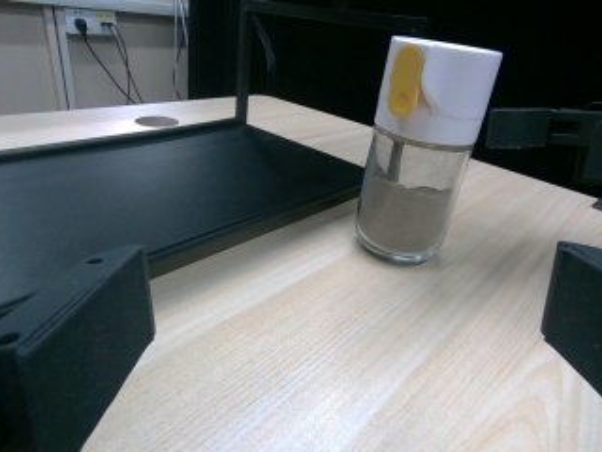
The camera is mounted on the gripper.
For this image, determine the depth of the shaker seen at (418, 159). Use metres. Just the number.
0.218

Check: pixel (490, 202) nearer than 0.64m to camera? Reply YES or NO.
YES

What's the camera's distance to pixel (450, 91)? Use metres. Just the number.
0.195

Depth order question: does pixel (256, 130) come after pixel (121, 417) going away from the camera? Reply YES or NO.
YES

